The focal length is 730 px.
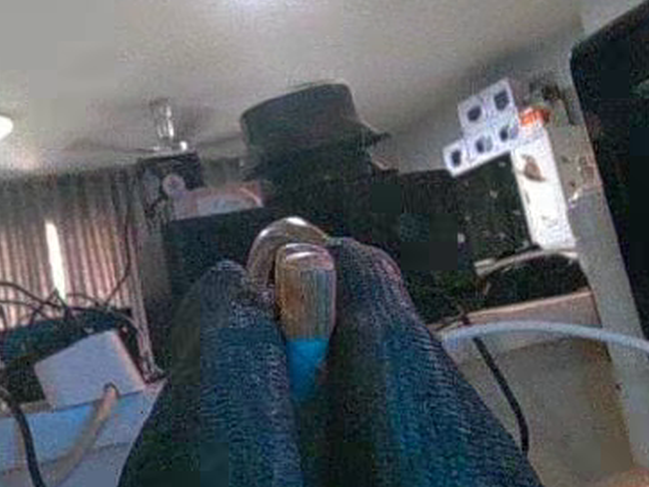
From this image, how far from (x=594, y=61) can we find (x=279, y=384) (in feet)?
1.928

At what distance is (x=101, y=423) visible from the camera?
0.477 meters

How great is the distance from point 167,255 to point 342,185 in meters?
0.190

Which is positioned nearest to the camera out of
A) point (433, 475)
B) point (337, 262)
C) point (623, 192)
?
point (433, 475)

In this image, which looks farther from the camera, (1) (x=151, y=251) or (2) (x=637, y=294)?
(1) (x=151, y=251)

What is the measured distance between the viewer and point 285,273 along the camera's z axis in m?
0.078

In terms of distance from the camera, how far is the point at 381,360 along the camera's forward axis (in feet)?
0.236

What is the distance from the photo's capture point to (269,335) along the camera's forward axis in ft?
0.246

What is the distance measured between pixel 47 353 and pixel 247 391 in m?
0.469

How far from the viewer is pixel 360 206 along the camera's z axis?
0.716 m

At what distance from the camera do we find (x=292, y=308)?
0.257ft

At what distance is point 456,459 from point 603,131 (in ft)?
1.925

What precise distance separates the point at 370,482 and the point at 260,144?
0.727m

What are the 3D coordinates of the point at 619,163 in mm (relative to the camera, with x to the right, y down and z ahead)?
(228, -62, 593)

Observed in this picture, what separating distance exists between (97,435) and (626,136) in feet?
1.485

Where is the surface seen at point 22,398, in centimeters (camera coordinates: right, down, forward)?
(-21.6, 11.1, 49.1)

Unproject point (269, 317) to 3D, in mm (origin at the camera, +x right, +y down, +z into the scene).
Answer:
(-6, 8, 79)

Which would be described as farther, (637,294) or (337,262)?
(637,294)

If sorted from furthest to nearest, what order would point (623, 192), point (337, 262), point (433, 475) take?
point (623, 192) → point (337, 262) → point (433, 475)

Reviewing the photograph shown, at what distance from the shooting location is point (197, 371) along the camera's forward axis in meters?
0.068

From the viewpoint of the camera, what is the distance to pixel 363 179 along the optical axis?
740mm

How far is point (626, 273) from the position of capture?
61.1 cm

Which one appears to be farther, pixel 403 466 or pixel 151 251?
pixel 151 251
